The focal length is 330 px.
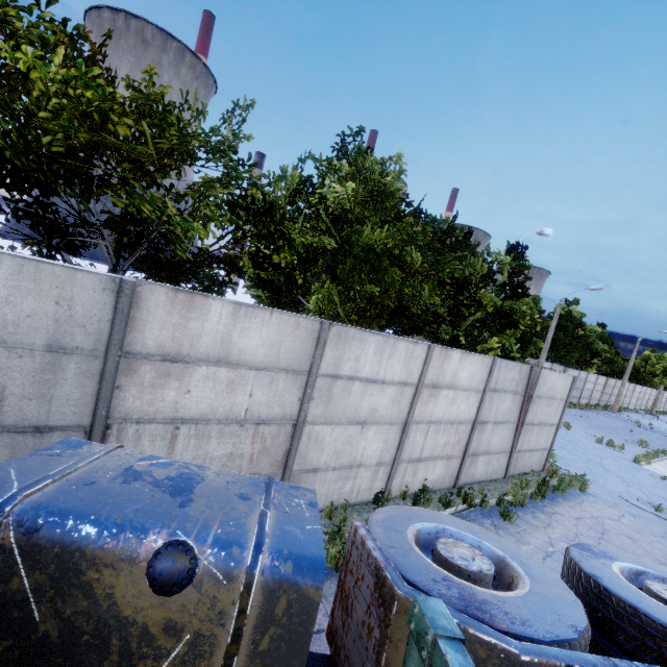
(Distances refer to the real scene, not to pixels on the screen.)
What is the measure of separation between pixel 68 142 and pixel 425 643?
251 inches

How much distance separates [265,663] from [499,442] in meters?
10.8

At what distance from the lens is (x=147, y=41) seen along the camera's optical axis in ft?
200

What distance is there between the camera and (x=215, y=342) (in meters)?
4.74

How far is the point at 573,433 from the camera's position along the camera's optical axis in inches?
826

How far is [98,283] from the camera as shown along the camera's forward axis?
373cm

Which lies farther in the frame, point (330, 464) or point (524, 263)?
point (524, 263)

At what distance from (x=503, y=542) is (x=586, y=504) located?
1109cm

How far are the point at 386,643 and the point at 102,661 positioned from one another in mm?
1105

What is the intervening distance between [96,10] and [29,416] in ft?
296

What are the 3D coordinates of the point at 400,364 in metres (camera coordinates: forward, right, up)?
(6.83, 1.38, -0.63)

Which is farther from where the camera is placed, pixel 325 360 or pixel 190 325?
pixel 325 360

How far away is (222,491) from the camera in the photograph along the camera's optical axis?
1.62 meters

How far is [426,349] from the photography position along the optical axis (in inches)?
282

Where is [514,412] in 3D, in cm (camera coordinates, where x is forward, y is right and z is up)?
(1045, 567, -247)

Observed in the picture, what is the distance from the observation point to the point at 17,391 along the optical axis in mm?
3604

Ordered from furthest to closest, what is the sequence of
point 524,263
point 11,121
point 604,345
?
1. point 604,345
2. point 524,263
3. point 11,121

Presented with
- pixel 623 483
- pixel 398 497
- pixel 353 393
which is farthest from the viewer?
pixel 623 483

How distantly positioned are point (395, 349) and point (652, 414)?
62970mm

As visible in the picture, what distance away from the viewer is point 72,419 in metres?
3.95

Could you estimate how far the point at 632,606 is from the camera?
6.56ft

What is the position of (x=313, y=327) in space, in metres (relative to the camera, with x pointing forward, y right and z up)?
(5.57, -0.34, 0.10)

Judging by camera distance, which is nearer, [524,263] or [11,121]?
[11,121]
